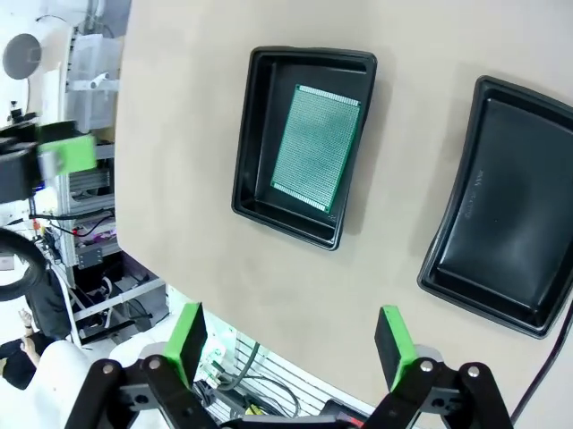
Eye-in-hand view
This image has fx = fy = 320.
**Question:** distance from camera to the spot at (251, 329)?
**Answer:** 446 millimetres, roughly.

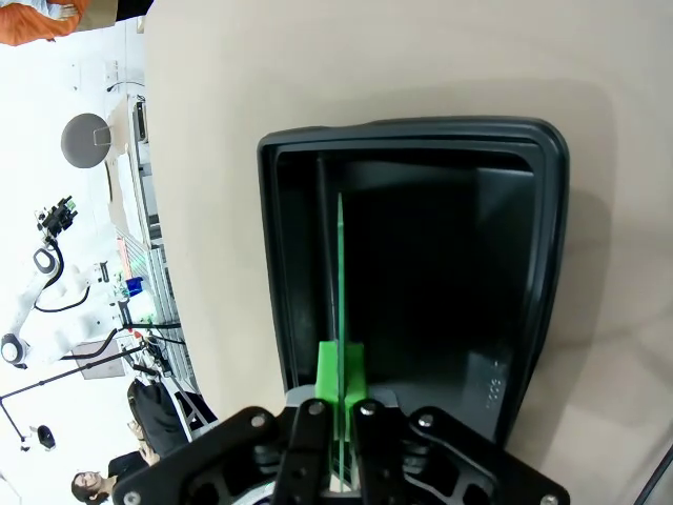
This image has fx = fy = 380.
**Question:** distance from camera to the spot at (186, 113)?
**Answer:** 320 millimetres, roughly.

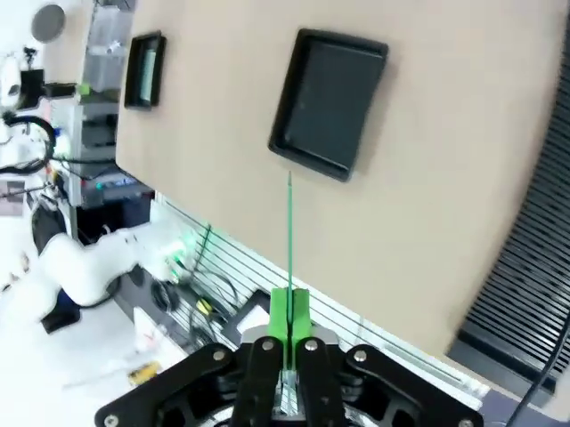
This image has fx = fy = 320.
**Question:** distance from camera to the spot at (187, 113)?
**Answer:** 611 millimetres, roughly.

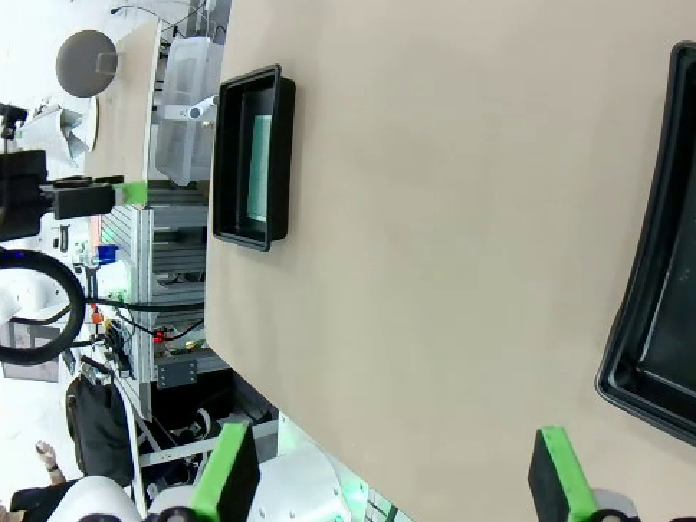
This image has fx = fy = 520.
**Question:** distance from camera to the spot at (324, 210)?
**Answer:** 484 millimetres, roughly.

